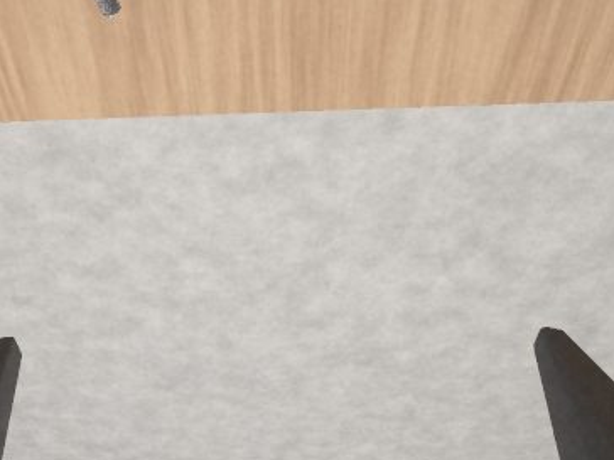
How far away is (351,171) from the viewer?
1.323 meters

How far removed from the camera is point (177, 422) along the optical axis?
1.950 meters

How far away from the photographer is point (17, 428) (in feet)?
6.351

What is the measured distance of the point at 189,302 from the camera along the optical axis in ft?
5.165

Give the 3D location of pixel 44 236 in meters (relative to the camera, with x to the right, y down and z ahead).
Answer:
(-0.484, 0.013, 1.401)

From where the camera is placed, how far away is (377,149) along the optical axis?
4.228 ft

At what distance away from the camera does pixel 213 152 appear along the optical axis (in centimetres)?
127.2

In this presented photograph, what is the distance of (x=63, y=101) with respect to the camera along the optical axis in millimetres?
434

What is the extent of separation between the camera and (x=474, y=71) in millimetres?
436

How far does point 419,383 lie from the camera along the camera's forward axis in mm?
1864
